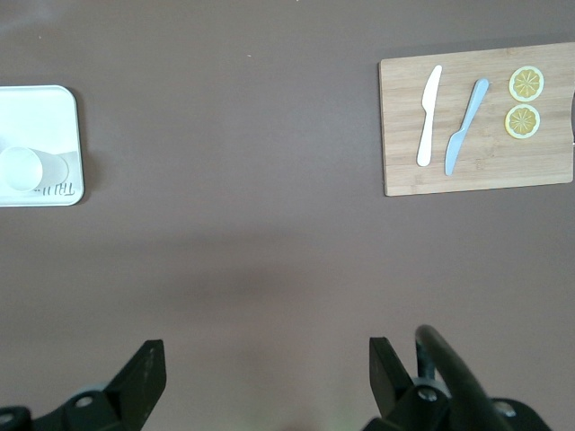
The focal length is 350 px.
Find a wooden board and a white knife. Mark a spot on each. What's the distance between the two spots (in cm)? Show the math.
Wooden board: at (494, 161), depth ≈ 61.7 cm
White knife: at (429, 93), depth ≈ 60.4 cm
Offset across the image ≈ 16.8 cm
Depth offset = 61.7 - 60.4 = 1.3 cm
Distance = √(offset across the image² + depth offset²) = √(16.8² + 1.3²) = 16.9 cm
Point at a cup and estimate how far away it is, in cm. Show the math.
Location: (29, 170)
Edges: (34, 149), (34, 189)
Apparent size = 189 - 149 = 40 px
Physical size ≈ 6.6 cm
Distance = focal length · physical size / apparent size = 350 · 6.6 / 40 = 57.8 cm
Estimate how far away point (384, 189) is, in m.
0.637
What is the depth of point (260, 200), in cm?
64.9
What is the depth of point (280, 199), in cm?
64.8
